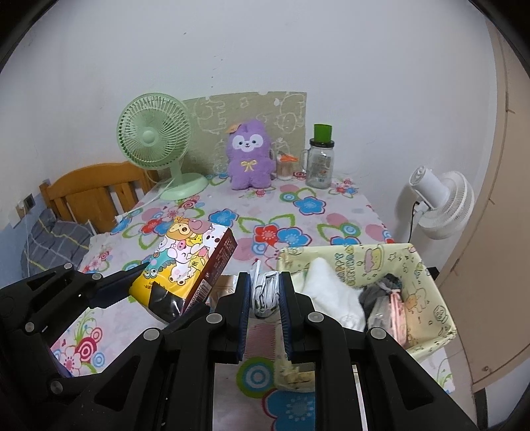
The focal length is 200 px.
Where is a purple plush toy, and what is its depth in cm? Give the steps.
Pixel: (249, 156)
Opposite edges: (227, 156), (270, 153)
Size in pixels = √((270 - 227)² + (156 - 153)²) = 43 px
True size ≈ 12.9 cm
Depth = focal length × true size / size in pixels = 200 × 12.9 / 43 = 60.0 cm
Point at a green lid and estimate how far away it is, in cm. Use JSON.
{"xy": [323, 133], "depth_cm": 50.0}
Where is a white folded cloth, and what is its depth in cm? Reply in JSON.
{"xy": [331, 292], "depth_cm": 19.8}
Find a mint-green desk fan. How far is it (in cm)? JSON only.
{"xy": [155, 136], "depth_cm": 41.9}
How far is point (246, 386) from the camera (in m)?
0.192
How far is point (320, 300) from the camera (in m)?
0.188
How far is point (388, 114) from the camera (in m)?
0.549
